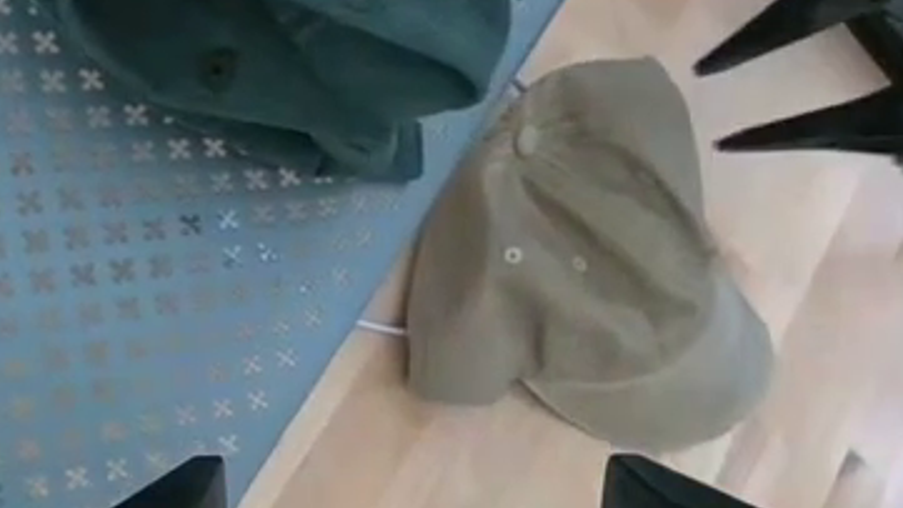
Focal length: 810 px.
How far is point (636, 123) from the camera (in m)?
0.409
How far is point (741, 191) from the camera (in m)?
0.533
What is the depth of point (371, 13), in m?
0.170
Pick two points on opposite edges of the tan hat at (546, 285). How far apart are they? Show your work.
Real size ≈ 16.7 cm
Edges: (410, 334), (707, 228)
Apparent size = √((707 − 410)² + (334 − 228)²) = 315 px
